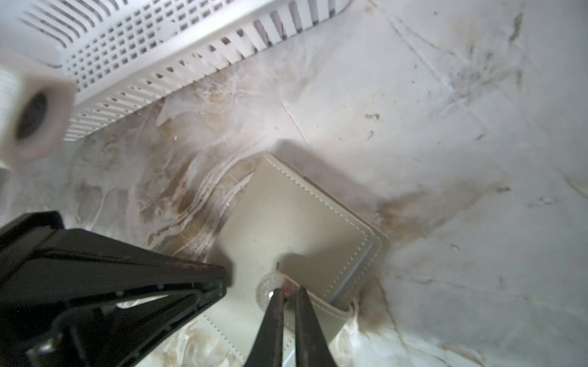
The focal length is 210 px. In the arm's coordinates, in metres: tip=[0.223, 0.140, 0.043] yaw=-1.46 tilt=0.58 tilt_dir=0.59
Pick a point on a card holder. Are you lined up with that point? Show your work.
Card holder: pixel (295, 222)
Where the gripper would land: (299, 287)
Offset right in the image ≈ -0.001 m
Offset up in the image ≈ 0.031 m
Image right, in the arm's axes = (cos(yaw), sin(yaw)) = (cos(-1.46), sin(-1.46)) = (0.111, -0.994)
Image up, in the arm's axes = (-sin(yaw), cos(yaw)) = (0.994, 0.111)
Move = offset right × image right + offset up × image up = -0.001 × (0.111, -0.994) + 0.031 × (0.994, 0.111) = (0.031, 0.004) m
Target = tip + move = (0.223, 0.140) + (0.031, 0.004) = (0.254, 0.144) m
Distance to move = √(0.031² + 0.004²) = 0.031 m
Lined up (within 0.02 m)? 0.031 ≥ 0.02, so no
